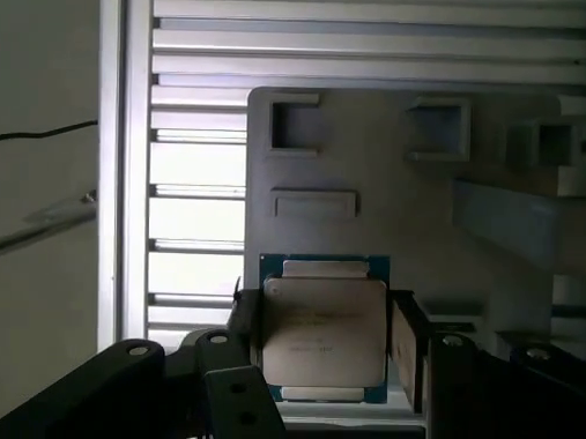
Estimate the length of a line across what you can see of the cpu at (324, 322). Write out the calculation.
Real span ~ 4.7 cm
Edges: (323, 399), (325, 261)
Apparent span = sqrt((325 - 323)**2 + (399 - 261)**2) = 138 px
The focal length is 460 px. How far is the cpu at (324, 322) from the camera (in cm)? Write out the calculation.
Distance = focal length * real span / apparent span = 460 * 4.7 / 138 = 15.7 cm
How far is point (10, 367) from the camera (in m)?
1.194
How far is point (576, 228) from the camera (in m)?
0.178
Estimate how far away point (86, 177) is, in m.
1.174
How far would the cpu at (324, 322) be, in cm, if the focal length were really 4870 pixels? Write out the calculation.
Distance = focal length * real span / apparent span = 4870 * 4.7 / 138 = 165.9 cm
